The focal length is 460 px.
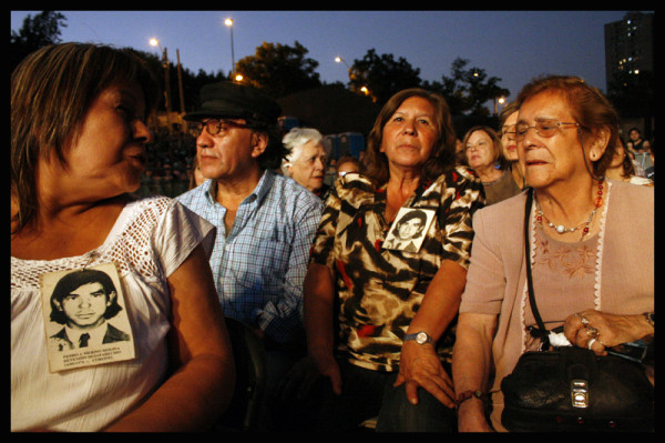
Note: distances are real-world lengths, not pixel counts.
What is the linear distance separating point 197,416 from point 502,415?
0.99 m

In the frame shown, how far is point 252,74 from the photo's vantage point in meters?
41.9

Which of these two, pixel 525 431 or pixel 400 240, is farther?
pixel 400 240

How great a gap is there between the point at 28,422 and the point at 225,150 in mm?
2156

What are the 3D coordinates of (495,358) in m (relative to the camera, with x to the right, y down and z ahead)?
(0.71, 0.59, 1.97)

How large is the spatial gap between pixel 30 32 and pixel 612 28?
992 inches

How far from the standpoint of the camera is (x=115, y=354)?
1.25 metres

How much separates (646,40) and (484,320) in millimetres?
1454

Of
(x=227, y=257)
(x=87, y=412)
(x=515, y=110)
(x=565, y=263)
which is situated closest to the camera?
(x=87, y=412)

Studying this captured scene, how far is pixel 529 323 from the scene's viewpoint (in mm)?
1876

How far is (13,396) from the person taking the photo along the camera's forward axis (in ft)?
3.90

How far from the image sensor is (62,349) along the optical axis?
1.21 meters

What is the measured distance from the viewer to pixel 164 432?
49.5 inches

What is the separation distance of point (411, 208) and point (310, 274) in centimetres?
66

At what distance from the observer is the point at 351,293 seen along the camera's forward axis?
95.1 inches

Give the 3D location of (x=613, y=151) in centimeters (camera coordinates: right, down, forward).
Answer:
(120, -30, 194)

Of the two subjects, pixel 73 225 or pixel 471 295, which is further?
pixel 471 295

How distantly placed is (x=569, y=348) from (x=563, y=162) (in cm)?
76

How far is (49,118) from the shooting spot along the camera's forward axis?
131 centimetres

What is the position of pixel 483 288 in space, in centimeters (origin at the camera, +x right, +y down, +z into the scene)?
(67, 29, 201)

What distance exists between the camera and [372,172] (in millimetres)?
2783

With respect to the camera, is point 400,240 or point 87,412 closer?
point 87,412

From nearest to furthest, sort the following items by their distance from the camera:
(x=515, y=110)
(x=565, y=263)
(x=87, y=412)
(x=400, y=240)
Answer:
(x=87, y=412), (x=565, y=263), (x=400, y=240), (x=515, y=110)
